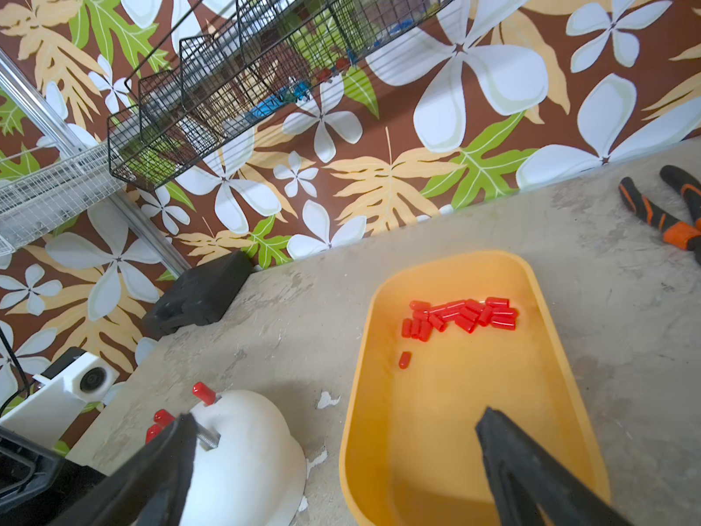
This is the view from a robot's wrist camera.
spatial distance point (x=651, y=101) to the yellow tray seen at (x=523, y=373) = 41.4 cm.
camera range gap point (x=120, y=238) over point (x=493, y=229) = 28.8 cm.
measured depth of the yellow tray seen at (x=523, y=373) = 27.6 cm.
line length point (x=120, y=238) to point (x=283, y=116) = 54.7 cm.
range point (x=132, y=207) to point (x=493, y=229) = 85.0 cm.
